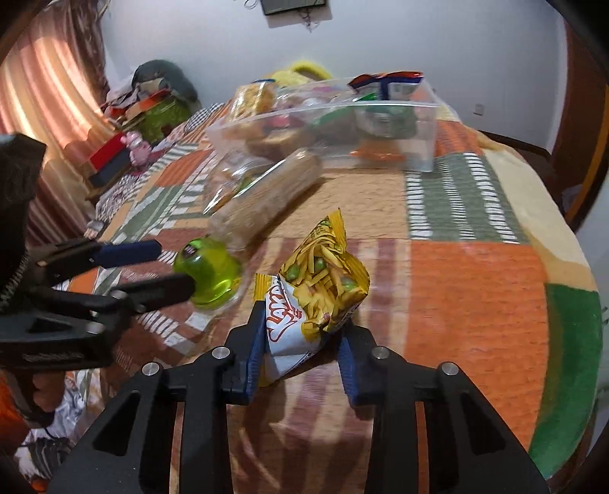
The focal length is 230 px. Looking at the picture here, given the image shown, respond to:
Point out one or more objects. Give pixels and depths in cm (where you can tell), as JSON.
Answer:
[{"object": "curtain", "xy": [50, 95]}, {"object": "cup", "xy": [207, 275], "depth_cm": 14.4}]

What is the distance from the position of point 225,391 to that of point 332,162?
221 millimetres

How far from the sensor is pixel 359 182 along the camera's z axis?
0.204m

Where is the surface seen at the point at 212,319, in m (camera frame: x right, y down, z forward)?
(-0.058, 0.045, 0.146)

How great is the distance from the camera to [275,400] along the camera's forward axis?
98mm

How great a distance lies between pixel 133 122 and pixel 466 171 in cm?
188.1

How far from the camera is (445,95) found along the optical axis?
3.598 feet

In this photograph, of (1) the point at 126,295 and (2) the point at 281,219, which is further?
(2) the point at 281,219

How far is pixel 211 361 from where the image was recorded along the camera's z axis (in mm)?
68

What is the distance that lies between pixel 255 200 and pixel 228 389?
0.457 feet

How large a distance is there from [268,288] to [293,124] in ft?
0.537

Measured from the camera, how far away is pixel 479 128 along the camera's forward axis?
1.186 metres

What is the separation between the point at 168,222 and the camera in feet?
0.855

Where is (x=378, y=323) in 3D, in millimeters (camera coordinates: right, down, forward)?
(42, 37, 113)

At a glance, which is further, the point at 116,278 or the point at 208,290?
the point at 116,278

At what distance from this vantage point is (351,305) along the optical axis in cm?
7.6

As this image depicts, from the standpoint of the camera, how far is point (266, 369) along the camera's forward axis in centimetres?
9.5

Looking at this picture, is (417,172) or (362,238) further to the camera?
(417,172)
